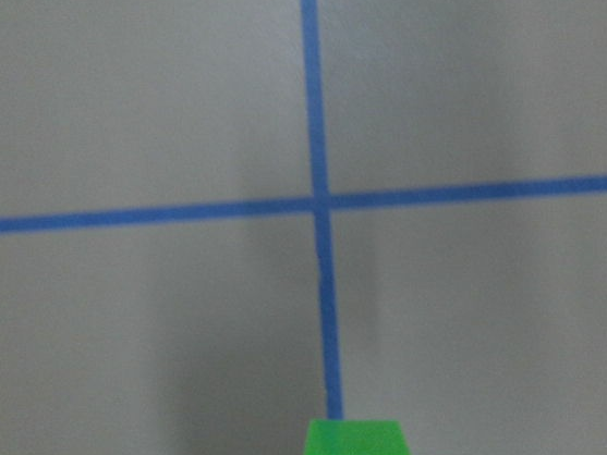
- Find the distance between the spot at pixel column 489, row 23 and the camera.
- The depth is 12 inches.
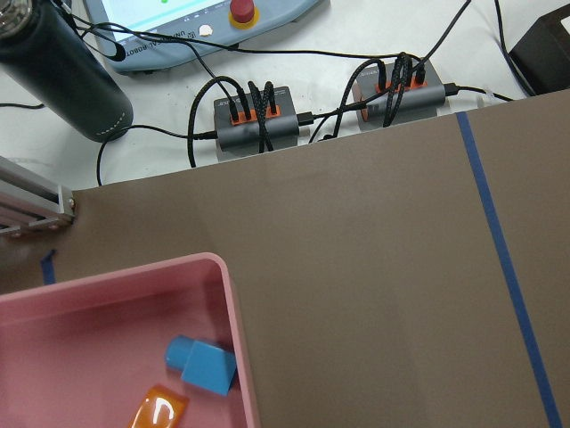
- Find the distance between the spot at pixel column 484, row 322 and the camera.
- The depth is 14 inches.
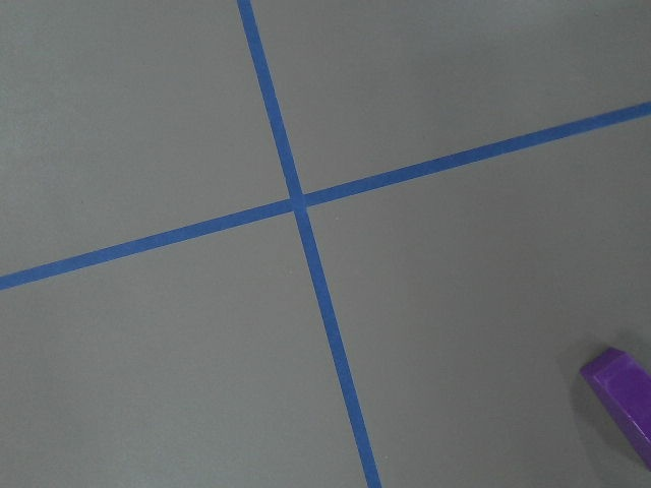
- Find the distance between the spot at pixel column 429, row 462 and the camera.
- The depth is 14 inches.
